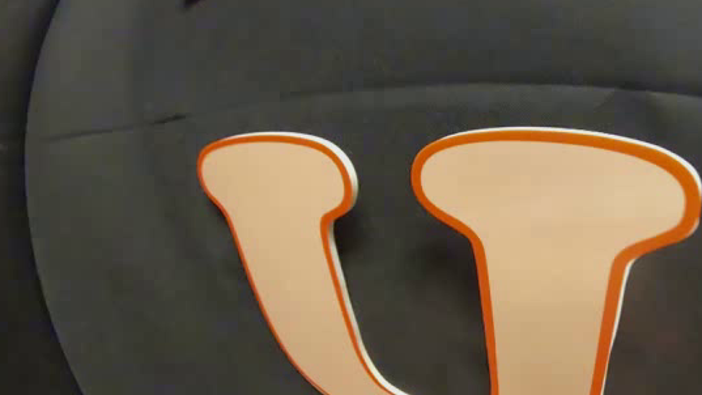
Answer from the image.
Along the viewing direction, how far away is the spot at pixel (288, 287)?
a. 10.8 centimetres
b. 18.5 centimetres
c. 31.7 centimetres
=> c.
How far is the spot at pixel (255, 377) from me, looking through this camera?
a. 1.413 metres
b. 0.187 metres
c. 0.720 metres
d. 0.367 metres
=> d.
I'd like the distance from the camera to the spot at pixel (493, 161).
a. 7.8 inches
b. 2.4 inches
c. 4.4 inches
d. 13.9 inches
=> a.
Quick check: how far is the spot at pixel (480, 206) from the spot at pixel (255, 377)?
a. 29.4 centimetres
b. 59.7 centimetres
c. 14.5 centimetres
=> a.
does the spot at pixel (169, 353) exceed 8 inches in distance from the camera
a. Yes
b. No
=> a.
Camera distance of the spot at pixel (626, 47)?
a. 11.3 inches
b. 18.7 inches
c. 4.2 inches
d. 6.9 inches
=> d.
